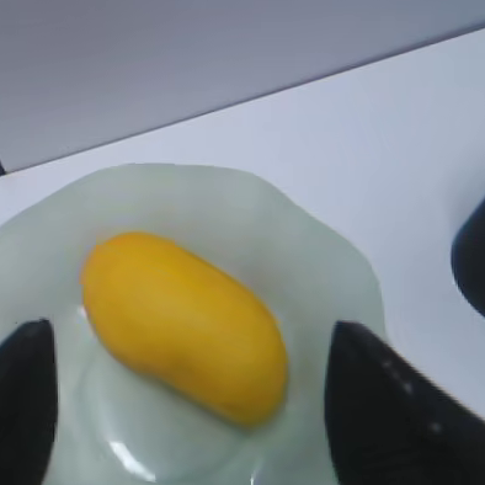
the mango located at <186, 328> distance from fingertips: 0.134 meters
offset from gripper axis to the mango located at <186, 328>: right: 0.002 meters and down: 0.067 meters
